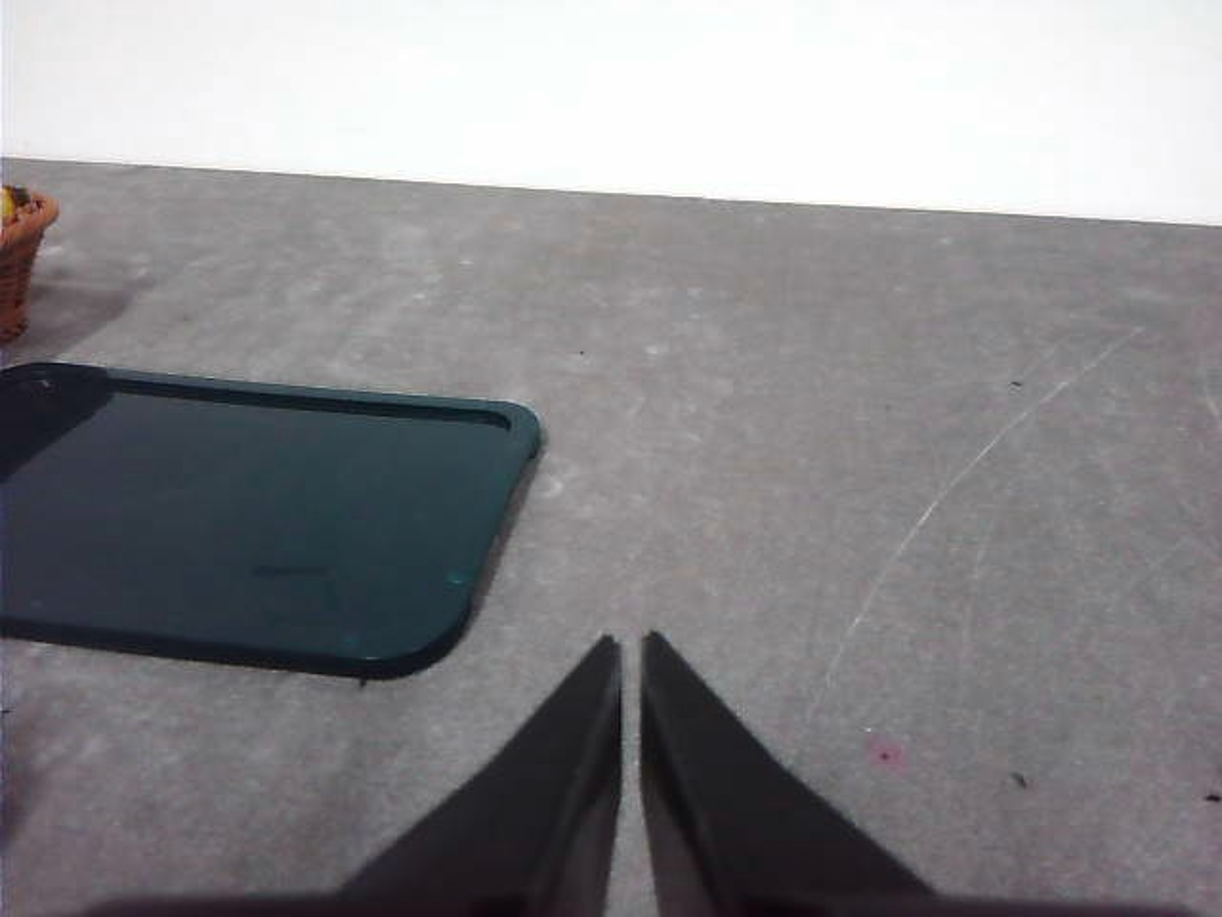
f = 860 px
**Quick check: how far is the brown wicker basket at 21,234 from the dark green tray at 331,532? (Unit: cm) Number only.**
25.8

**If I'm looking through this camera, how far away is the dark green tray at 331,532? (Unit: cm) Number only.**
32.4

